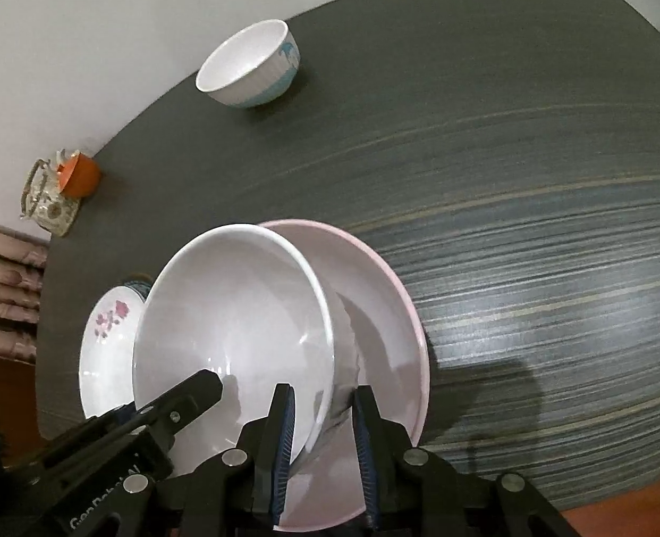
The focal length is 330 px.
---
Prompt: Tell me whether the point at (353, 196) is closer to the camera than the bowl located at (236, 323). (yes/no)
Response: No

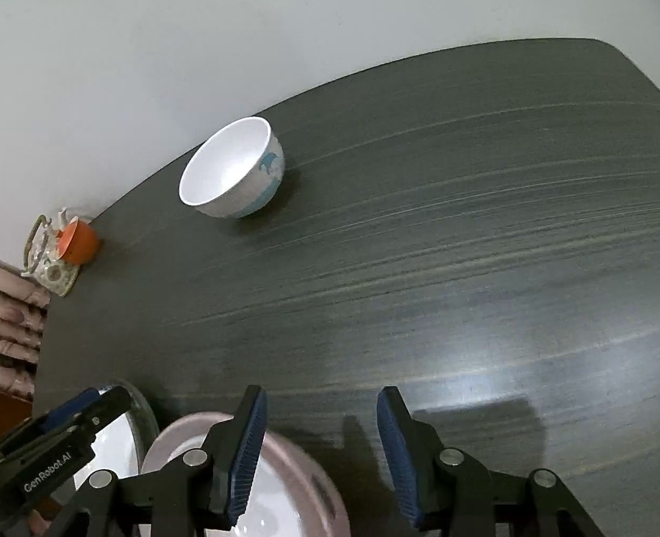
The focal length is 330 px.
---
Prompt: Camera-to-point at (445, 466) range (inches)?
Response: 3

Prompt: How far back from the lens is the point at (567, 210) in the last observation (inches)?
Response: 8

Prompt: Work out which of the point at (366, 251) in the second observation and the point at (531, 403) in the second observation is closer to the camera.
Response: point at (531, 403) in the second observation

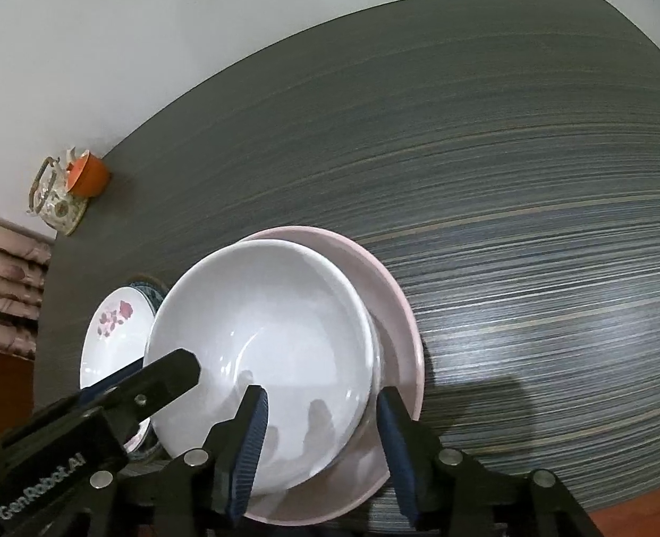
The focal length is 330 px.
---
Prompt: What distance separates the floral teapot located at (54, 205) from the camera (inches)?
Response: 17

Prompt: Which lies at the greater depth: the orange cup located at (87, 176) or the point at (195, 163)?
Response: orange cup located at (87, 176)

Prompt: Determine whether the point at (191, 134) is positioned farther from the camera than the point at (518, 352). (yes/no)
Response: Yes

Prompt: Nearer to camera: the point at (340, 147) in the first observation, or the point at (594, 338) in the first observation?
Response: point at (594, 338) in the first observation

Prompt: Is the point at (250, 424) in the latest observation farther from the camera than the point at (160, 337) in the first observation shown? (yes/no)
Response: No

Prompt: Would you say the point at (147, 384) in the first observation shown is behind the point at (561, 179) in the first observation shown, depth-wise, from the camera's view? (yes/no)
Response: No

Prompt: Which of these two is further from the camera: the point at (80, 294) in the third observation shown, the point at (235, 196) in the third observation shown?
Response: point at (80, 294) in the third observation shown

